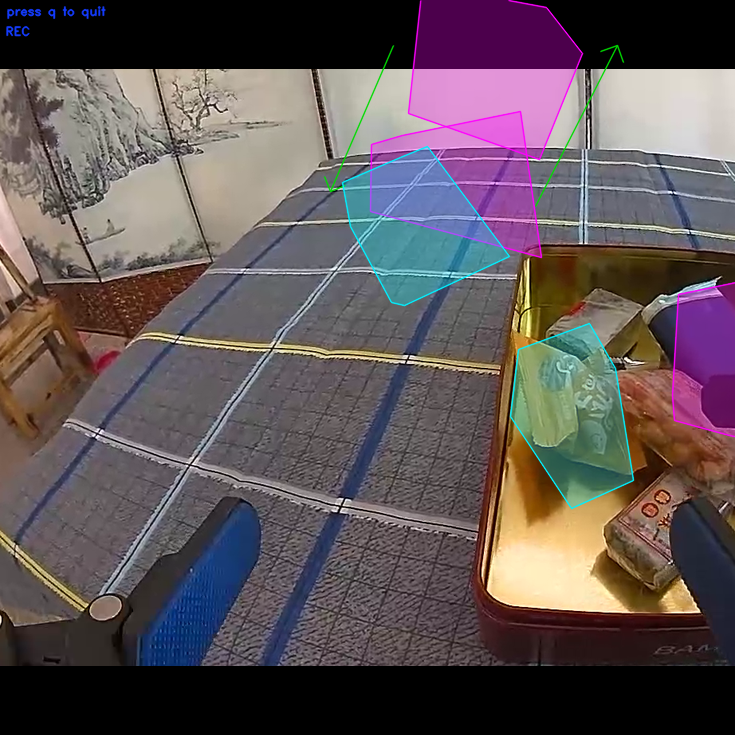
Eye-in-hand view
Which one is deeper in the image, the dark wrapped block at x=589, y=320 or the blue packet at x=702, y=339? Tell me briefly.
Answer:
The dark wrapped block is further away.
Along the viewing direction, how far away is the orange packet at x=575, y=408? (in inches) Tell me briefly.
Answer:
About 7.9 in from the camera.
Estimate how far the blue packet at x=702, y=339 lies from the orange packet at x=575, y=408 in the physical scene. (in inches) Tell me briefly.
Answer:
Best guess: 3.4 in.
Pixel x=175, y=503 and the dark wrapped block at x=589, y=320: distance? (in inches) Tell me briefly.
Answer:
The distance is about 10.1 in.
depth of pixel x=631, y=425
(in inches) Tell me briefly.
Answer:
The camera is 7.6 in from pixel x=631, y=425.
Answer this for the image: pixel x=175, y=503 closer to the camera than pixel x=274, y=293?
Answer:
yes
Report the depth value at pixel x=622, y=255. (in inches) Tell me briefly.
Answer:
I'd say 10.8 in.
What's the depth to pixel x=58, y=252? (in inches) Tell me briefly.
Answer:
That's 59.2 in.
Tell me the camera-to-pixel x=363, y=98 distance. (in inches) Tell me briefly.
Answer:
That's 32.5 in.
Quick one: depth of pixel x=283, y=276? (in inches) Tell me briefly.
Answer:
Around 17.4 in.
